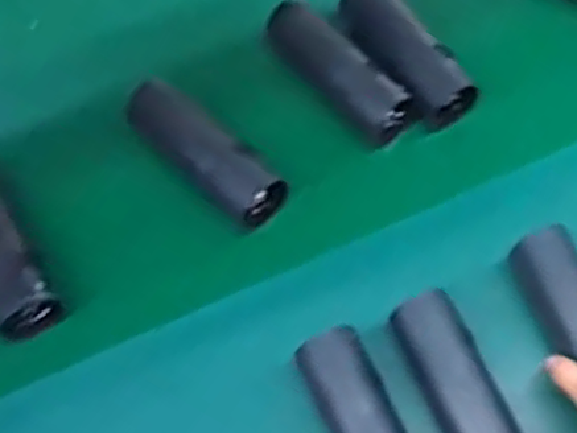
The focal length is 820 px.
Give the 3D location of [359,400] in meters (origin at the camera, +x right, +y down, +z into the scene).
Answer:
(0.056, 0.144, 0.636)

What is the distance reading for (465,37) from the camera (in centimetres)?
83.6

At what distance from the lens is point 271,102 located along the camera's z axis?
92.3 centimetres

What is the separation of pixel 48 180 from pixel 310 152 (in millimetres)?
262

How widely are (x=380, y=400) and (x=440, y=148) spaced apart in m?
0.332

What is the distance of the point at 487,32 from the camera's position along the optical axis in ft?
2.740

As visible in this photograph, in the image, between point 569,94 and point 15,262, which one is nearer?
point 15,262

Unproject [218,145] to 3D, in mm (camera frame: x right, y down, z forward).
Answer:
(-58, -61, 734)

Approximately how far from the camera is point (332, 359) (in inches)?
25.28

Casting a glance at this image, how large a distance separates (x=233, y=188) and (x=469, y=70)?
0.960 ft

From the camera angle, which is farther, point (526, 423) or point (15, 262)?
point (15, 262)

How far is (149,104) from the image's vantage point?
76.0 cm

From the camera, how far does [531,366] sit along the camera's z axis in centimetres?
65.2

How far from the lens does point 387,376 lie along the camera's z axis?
0.645 m

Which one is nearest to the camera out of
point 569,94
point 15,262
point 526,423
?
point 526,423

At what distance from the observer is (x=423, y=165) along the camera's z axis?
0.879m

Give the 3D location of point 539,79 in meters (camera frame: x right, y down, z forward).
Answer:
(0.266, -0.146, 0.848)

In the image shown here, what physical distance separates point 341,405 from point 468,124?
0.373 metres

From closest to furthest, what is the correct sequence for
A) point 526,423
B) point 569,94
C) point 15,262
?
point 526,423
point 15,262
point 569,94

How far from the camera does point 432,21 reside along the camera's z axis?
0.828 m

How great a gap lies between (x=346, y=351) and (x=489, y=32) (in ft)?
1.272

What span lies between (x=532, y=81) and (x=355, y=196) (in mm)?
225
